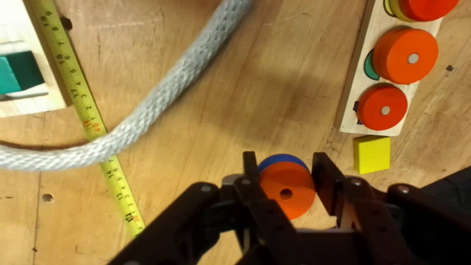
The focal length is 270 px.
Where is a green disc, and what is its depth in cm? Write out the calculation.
Pixel: (371, 66)
Edges: (367, 54), (373, 79)
Span in the image = √((373 - 367)² + (79 - 54)²) = 26 px
Real span ≈ 2.0 cm
Depth = focal length · real span / span in the image = 270 · 2.0 / 26 = 20.8 cm
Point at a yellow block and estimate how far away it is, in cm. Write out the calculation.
Pixel: (372, 155)
Edges: (354, 155), (390, 153)
Span in the image = √((390 - 354)² + (155 - 153)²) = 36 px
Real span ≈ 3.1 cm
Depth = focal length · real span / span in the image = 270 · 3.1 / 36 = 23.2 cm
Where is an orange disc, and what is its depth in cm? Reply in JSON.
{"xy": [287, 195], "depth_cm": 16.5}
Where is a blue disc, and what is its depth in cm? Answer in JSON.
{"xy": [282, 159], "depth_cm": 16.9}
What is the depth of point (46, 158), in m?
0.218
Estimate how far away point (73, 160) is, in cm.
21.5
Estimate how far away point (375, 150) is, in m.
0.240
